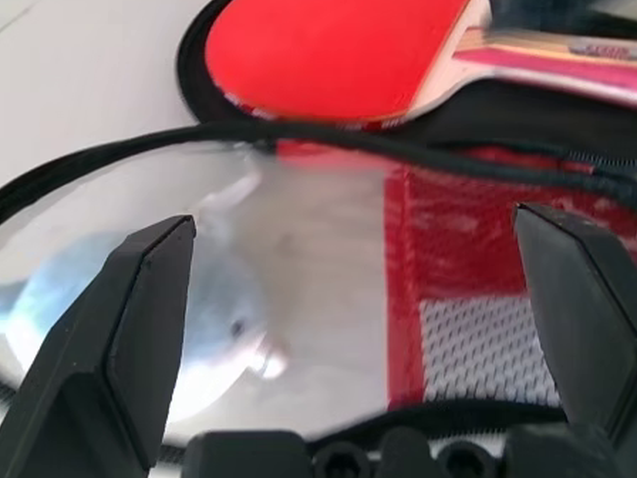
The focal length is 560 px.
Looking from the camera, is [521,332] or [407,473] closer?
[407,473]

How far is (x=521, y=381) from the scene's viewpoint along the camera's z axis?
198 mm

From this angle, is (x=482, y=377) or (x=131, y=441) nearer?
(x=131, y=441)

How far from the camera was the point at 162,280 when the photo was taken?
10.6 centimetres

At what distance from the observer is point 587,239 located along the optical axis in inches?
3.91

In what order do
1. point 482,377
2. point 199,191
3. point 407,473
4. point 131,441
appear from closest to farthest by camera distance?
point 407,473, point 131,441, point 482,377, point 199,191

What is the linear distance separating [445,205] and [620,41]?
12.7 centimetres

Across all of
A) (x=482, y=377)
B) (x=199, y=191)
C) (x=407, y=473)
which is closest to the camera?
(x=407, y=473)

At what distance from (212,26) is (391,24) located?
105 millimetres

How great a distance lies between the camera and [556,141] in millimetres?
250

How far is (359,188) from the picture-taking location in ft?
0.85

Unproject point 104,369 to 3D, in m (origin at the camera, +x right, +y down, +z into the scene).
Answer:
(-0.030, 0.018, 0.079)

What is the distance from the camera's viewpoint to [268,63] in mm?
290

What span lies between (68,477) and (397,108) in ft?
0.72

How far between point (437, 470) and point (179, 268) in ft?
0.24

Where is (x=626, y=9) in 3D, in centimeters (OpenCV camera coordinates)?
(18.2, -13.6, 32.4)

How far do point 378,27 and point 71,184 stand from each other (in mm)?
184

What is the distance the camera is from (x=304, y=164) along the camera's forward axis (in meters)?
0.27

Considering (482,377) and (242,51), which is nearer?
(482,377)

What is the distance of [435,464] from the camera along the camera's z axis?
6.2 centimetres

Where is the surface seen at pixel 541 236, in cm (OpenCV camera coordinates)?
(4.4, 0.0, 11.2)

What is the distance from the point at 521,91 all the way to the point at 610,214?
0.254ft

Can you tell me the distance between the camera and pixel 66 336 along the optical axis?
8.3cm
